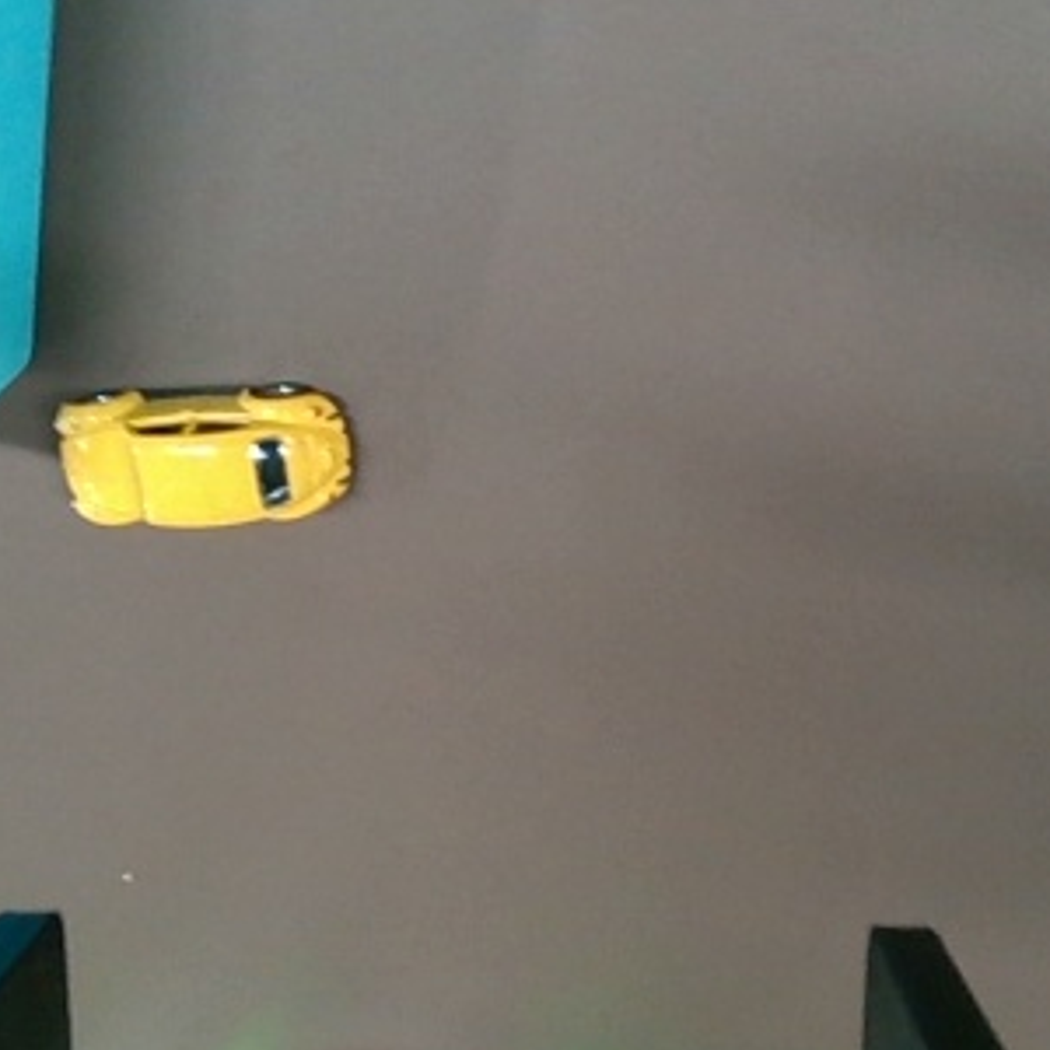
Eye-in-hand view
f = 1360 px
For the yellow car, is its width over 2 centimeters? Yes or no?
Yes

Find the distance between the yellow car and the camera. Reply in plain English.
Seen from the camera, the yellow car lies at a depth of 47.3 centimeters.

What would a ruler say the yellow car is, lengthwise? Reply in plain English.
The estimate for the length of the yellow car is 10.1 centimeters.

